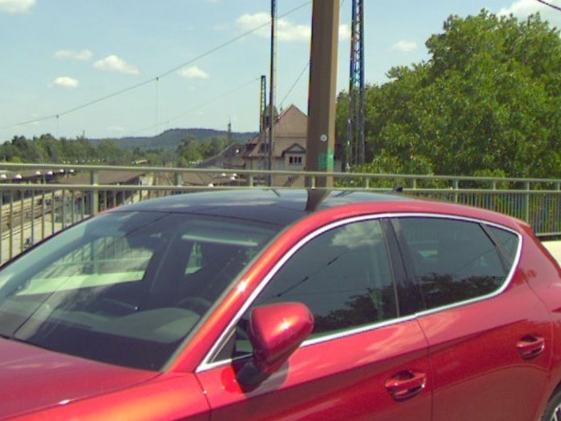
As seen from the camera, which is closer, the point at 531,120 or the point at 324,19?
the point at 324,19

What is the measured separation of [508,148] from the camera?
89.3 ft

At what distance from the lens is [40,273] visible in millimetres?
3477

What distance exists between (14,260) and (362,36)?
38.3m

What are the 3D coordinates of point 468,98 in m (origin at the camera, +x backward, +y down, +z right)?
(-26.94, -3.30, 5.63)

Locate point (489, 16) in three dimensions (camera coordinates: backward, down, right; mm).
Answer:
(-72993, -15474, 16961)

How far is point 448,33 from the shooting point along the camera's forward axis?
7245 centimetres

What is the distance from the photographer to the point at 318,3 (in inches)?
530

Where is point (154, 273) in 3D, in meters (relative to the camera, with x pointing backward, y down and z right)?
(-4.19, 0.30, -0.63)

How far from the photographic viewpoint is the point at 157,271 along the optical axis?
415 centimetres

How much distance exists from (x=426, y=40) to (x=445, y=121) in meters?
51.4

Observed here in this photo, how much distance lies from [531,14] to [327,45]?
68.2m

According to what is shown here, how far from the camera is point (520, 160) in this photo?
26.4m

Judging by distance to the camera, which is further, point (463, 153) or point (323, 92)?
point (463, 153)

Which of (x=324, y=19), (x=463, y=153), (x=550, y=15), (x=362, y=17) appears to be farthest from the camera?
(x=550, y=15)

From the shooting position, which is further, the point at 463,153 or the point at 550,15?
the point at 550,15

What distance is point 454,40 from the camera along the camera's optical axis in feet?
239

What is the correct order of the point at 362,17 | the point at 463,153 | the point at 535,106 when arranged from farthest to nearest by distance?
the point at 362,17 → the point at 535,106 → the point at 463,153

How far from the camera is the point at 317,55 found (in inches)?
531

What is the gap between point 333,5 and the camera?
44.1 feet

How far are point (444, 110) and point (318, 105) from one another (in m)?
16.6

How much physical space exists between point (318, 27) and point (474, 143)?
14.0m

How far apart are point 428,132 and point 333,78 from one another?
14487mm
